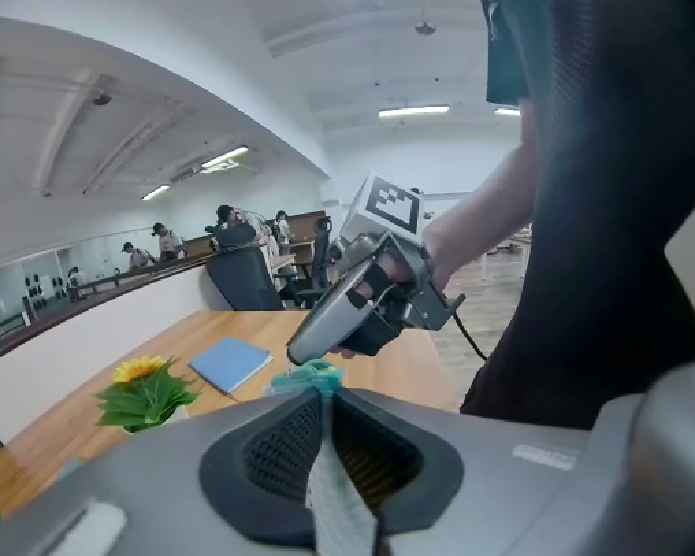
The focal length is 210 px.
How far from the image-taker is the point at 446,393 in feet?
1.113

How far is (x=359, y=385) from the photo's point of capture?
38.6cm

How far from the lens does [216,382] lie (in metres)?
0.385

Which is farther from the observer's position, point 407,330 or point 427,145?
point 427,145

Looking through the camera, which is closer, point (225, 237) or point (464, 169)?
point (225, 237)

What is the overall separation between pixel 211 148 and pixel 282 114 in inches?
100.59

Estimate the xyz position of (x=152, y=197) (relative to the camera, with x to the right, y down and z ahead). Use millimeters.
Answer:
(-5296, -2285, 4083)

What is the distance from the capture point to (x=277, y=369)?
17.63 inches

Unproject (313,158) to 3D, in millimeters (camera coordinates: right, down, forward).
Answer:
(-517, -1967, 3092)

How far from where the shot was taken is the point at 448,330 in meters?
1.841

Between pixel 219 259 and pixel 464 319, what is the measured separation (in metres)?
2.188

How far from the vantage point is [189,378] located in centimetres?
40.2

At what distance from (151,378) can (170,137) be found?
446.7 cm

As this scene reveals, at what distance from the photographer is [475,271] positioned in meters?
3.317

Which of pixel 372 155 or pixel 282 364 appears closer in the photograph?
pixel 282 364

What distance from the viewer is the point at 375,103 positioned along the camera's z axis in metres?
2.921

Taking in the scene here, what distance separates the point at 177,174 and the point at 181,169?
7.82 inches

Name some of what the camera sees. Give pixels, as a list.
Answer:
- pale mesh fabric (335,499)
